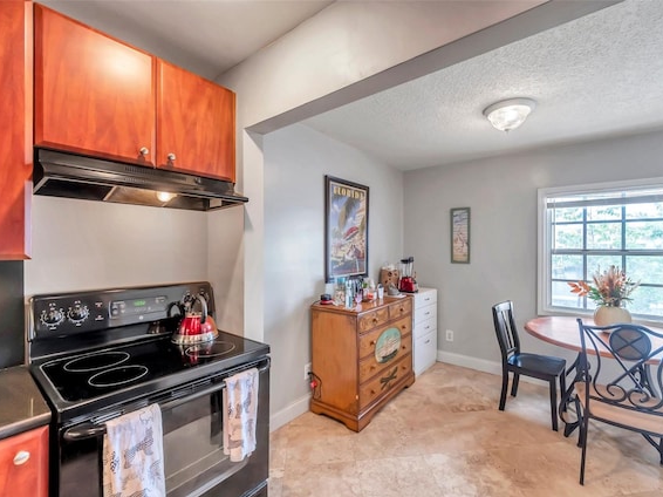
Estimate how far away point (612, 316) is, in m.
2.318
